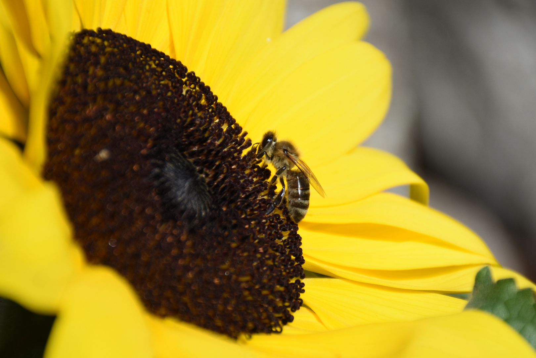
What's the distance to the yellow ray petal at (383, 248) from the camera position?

11.7 centimeters

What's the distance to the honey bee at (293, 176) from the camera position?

12.4 centimeters

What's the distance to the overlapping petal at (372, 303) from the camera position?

11.1 centimeters

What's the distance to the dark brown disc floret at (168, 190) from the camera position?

9.8 centimeters

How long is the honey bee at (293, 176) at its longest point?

1.4 centimeters

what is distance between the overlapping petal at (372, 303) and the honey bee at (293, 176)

2.4 centimeters

